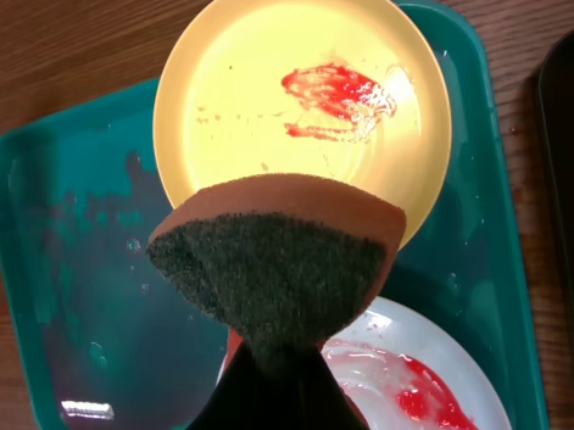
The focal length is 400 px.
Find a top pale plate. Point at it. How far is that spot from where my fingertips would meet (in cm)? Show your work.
Where the fingertips would meet: pixel (275, 354), depth ≈ 9.5 cm
Top pale plate: pixel (302, 84), depth ≈ 24.5 cm
Ahead = object depth - fingertip depth = 24.5 - 9.5 = 15.0 cm
Right of the fingertips ≈ 1.6 cm
Down from the fingertips ≈ -11.2 cm
Straight-line distance = √(ahead² + right² + down²) = √(15.0² + 1.6² + (-11.2)²) = 18.8 cm
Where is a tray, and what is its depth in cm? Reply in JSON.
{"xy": [122, 348], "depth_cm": 33.5}
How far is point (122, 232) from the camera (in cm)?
32.3
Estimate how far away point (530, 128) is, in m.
0.22
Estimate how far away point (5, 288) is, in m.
0.36
